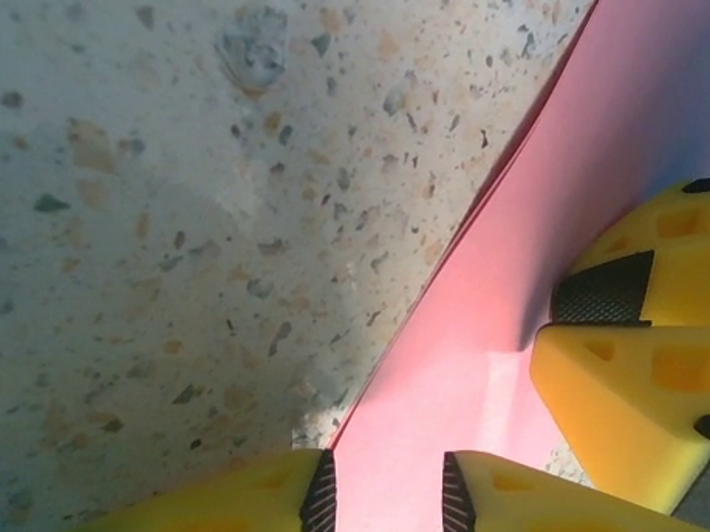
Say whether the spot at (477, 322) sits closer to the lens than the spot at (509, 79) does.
No
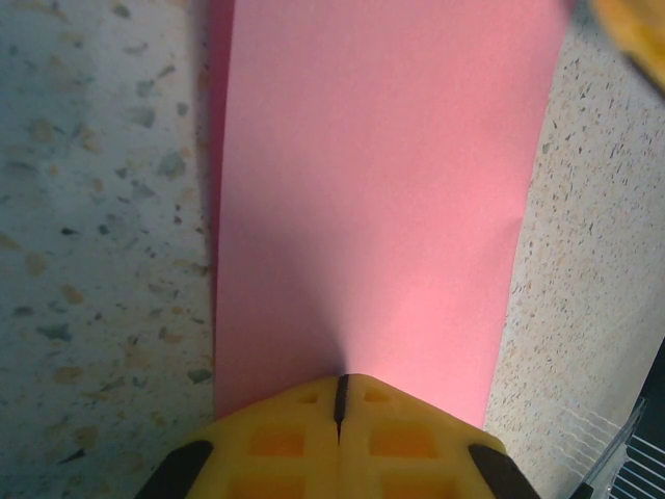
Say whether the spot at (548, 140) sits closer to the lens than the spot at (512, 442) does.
Yes
